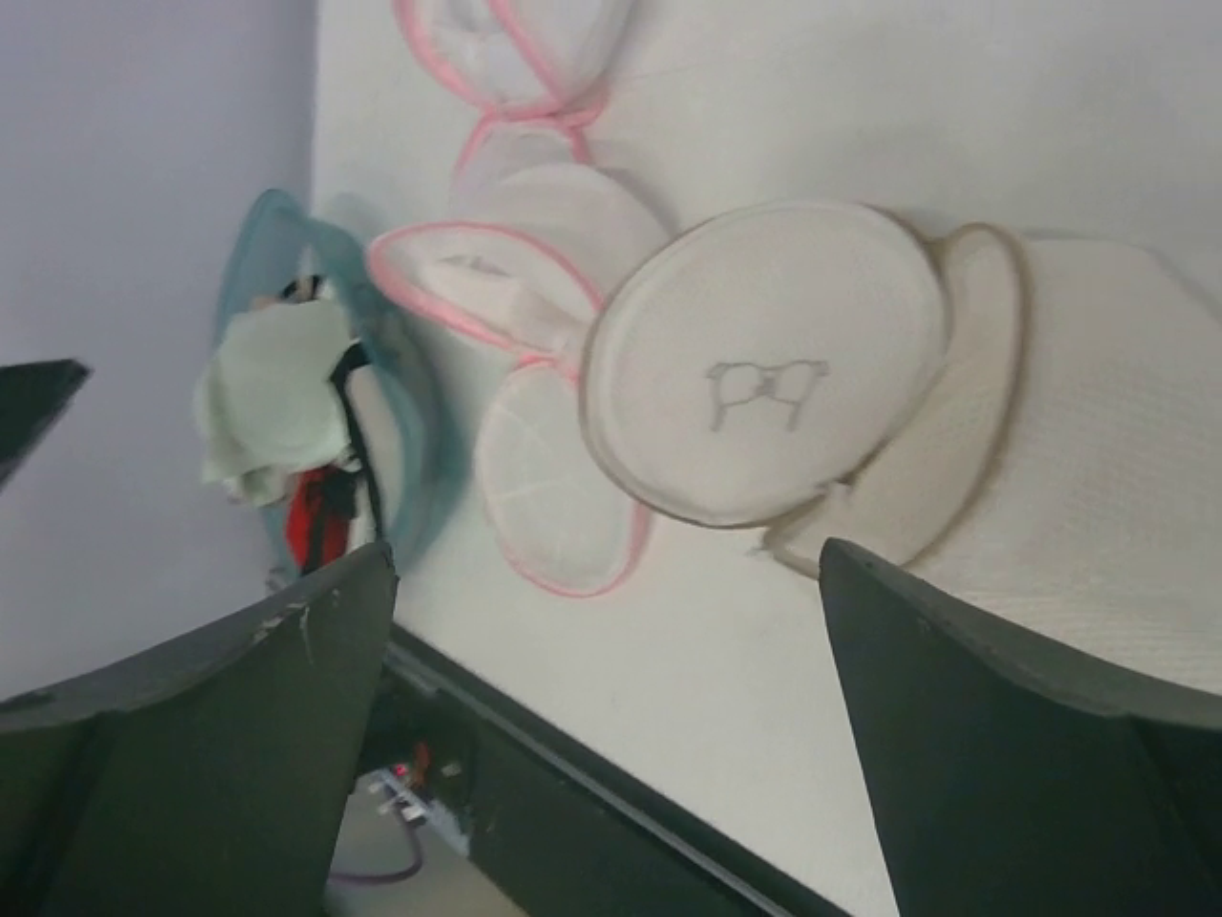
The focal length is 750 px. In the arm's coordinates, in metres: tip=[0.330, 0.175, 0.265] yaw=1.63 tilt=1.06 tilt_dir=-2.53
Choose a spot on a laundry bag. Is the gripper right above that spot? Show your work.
Laundry bag: at (545, 67)
Spot straight below the gripper: (952, 495)
Gap right in the image ~ -0.212 m
Gap up in the image ~ 0.227 m
Image right, in the arm's axes = (cos(yaw), sin(yaw)) = (cos(1.63), sin(1.63)) = (-0.059, 0.998)
Image up, in the arm's axes = (-sin(yaw), cos(yaw)) = (-0.998, -0.059)
Move = gap right * image right + gap up * image up = -0.212 * (-0.059, 0.998) + 0.227 * (-0.998, -0.059) = (-0.214, -0.225) m
New position = tip + move = (0.330, 0.175) + (-0.214, -0.225) = (0.116, -0.050) m
Length of the move = sqrt((-0.214)**2 + (-0.225)**2) = 0.311 m
Lined up (within 0.02 m)? 0.311 >= 0.02, so no
